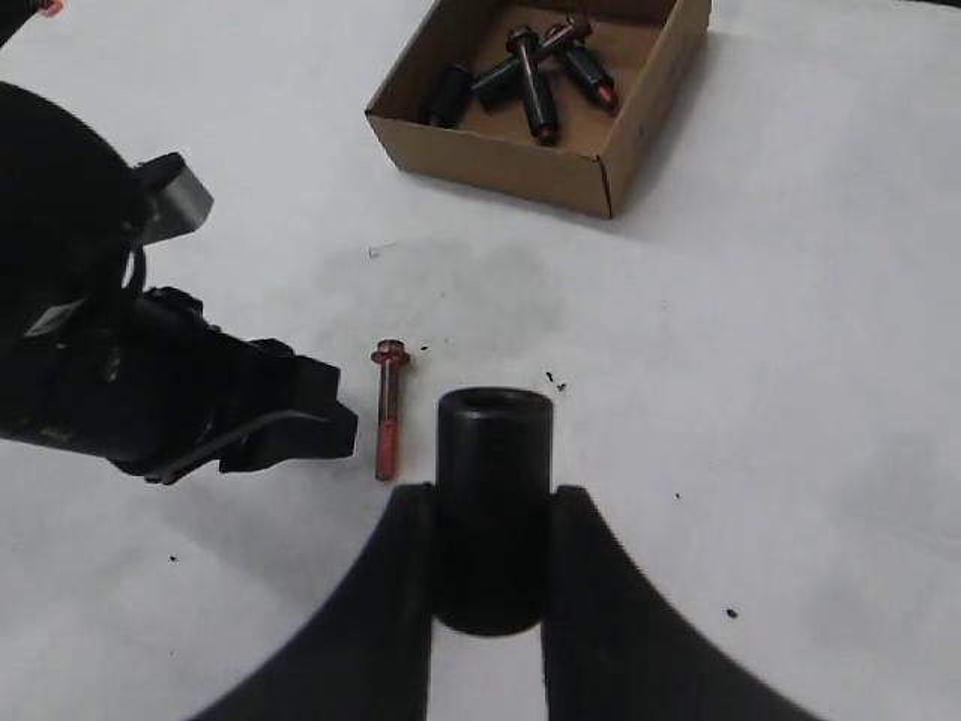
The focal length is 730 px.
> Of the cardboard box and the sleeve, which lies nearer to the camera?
The sleeve.
